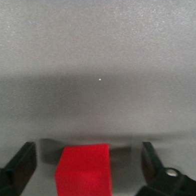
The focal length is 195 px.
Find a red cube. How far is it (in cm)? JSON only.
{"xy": [83, 171], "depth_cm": 12.1}
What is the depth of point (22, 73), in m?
0.14
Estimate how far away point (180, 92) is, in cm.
14.5
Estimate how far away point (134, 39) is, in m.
0.14
